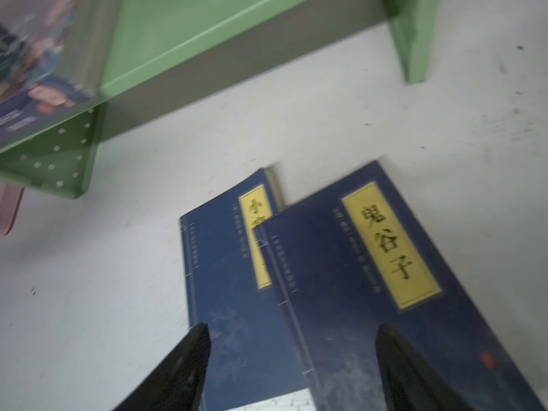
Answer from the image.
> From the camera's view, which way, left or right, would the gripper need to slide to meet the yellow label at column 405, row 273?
right
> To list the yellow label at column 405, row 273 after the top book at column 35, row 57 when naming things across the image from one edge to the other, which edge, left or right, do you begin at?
left
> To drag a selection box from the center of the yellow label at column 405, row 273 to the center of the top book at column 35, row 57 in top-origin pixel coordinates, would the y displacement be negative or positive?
negative
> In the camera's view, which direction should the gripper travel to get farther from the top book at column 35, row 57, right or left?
right
